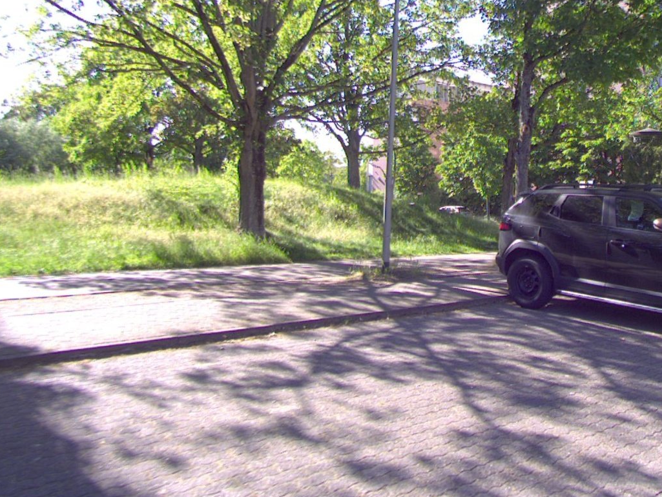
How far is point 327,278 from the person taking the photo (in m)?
10.4

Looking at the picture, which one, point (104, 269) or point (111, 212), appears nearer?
point (104, 269)

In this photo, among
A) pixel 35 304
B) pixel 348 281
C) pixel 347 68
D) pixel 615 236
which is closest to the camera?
pixel 615 236

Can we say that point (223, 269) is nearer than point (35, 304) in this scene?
No

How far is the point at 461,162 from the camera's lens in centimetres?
4905

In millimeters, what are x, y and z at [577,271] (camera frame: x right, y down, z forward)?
(3096, 284, 7761)

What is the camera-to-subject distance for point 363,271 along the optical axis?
10.7 meters

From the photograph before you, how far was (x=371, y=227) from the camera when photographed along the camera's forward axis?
18454 millimetres

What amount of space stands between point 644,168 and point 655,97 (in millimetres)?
6768

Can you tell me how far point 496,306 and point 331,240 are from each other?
24.0 feet

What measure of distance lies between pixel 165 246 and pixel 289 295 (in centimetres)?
507

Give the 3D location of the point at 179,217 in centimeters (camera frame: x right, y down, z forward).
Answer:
(-366, -76, 1644)

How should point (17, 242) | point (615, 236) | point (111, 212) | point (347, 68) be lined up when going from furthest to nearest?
point (347, 68) > point (111, 212) > point (17, 242) > point (615, 236)

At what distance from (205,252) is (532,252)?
264 inches

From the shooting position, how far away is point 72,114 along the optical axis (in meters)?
37.3

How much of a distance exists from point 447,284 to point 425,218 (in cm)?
1158

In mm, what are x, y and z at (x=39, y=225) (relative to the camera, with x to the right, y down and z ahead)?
(-5922, -481, 14182)

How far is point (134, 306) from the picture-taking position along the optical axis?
25.5 feet

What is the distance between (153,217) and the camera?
1604 cm

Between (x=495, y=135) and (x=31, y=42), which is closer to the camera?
(x=31, y=42)

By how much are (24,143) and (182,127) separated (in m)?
19.5

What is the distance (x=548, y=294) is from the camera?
8.15 m

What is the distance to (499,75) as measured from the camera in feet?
51.0
